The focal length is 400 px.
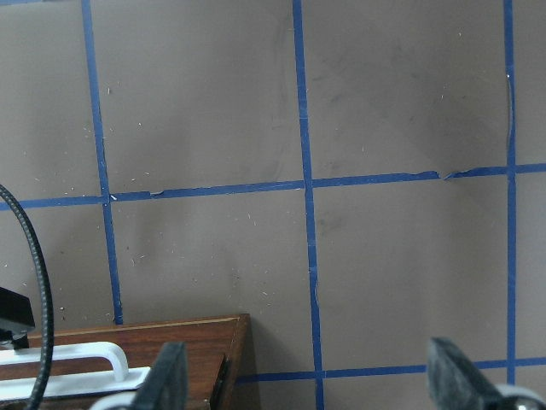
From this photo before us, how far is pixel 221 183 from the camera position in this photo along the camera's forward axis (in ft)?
1.545

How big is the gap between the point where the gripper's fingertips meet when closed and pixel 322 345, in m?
0.352

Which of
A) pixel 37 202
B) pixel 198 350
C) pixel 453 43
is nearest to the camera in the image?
pixel 198 350

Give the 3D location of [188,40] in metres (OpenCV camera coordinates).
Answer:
(-0.098, -0.190, 0.454)

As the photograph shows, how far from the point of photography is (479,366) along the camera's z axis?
1.600ft

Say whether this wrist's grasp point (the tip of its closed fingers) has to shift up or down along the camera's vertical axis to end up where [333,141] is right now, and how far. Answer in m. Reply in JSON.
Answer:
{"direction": "up", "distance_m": 0.134}

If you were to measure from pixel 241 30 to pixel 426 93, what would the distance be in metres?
0.224

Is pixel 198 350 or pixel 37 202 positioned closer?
pixel 198 350

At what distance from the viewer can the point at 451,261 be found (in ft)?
1.558

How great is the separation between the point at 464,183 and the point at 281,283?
0.810ft

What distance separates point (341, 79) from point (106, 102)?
0.903 ft

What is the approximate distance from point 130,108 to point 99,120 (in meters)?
0.040

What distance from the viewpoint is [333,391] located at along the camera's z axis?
19.53 inches

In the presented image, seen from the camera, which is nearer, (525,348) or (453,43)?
(453,43)

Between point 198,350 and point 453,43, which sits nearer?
point 198,350

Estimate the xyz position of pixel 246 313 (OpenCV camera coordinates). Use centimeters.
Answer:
(-3.4, 13.1, 48.8)

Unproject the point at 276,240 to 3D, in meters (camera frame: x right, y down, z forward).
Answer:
(0.003, 0.041, 0.477)

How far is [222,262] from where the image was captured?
482 millimetres

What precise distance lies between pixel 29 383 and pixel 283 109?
365 millimetres

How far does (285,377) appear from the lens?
0.495m

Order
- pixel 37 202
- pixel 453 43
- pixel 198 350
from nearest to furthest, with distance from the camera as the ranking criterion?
1. pixel 198 350
2. pixel 453 43
3. pixel 37 202

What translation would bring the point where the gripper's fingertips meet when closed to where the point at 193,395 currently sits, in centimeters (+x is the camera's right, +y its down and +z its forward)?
(-8.2, 10.7, 18.4)

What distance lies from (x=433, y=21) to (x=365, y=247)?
0.879 ft

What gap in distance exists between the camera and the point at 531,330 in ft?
1.579

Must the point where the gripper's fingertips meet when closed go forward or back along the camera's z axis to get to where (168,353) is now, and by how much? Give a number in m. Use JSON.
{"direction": "back", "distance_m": 0.026}

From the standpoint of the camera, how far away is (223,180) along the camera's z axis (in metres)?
0.471

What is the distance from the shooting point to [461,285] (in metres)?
0.478
